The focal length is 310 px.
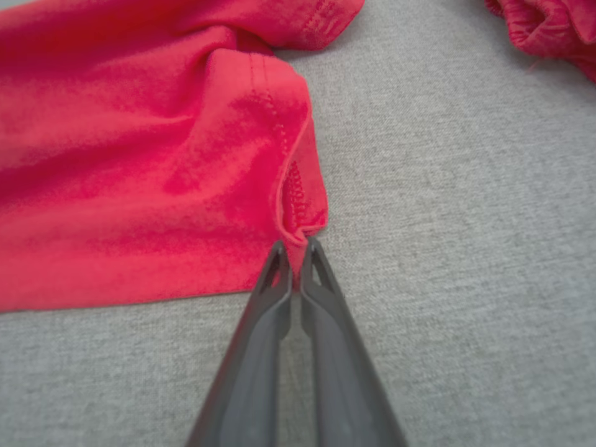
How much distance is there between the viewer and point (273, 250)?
9.1cm

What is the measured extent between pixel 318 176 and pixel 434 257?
0.048 metres

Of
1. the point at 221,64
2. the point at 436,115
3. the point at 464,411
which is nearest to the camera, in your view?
the point at 464,411

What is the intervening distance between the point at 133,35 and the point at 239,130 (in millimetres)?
69

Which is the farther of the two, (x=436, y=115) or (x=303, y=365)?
(x=436, y=115)

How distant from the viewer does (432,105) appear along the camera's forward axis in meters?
0.140

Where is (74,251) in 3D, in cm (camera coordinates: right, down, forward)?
(-7.9, 1.0, 10.3)

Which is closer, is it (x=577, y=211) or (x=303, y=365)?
(x=303, y=365)

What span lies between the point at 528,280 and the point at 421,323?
0.129 ft

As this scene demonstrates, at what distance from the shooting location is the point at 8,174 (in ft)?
0.346

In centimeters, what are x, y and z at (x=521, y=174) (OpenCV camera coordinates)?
(8.6, -1.9, 12.0)

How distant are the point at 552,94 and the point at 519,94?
0.051ft

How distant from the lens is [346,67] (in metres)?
0.156

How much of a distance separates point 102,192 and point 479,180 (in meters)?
0.145

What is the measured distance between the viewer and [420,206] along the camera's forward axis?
0.114 m

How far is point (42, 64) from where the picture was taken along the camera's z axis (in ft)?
0.358

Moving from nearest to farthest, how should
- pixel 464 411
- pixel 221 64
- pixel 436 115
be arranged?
pixel 464 411 → pixel 221 64 → pixel 436 115

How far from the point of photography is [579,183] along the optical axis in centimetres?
11.7

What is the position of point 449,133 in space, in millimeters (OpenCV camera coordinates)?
(63, -38, 130)

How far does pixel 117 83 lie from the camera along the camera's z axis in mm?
120

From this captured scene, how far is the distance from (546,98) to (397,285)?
118mm

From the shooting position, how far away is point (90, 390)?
8.8 centimetres

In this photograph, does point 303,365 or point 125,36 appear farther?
point 125,36
